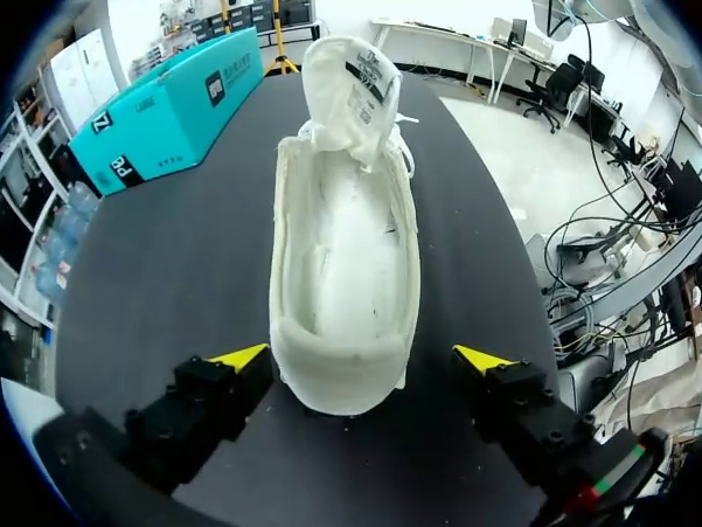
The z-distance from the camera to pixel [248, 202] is 254 mm.
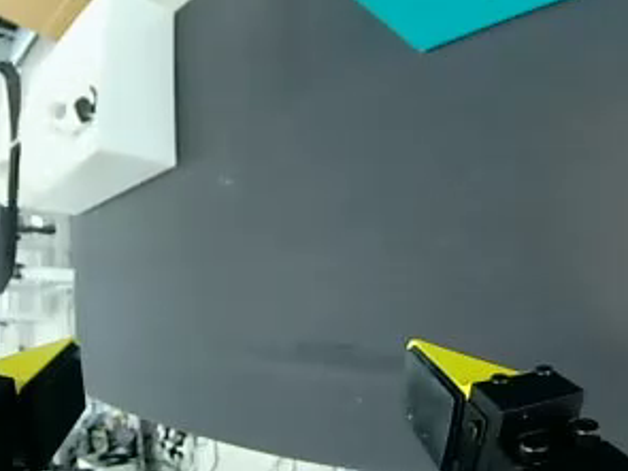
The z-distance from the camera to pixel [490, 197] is 378 mm.
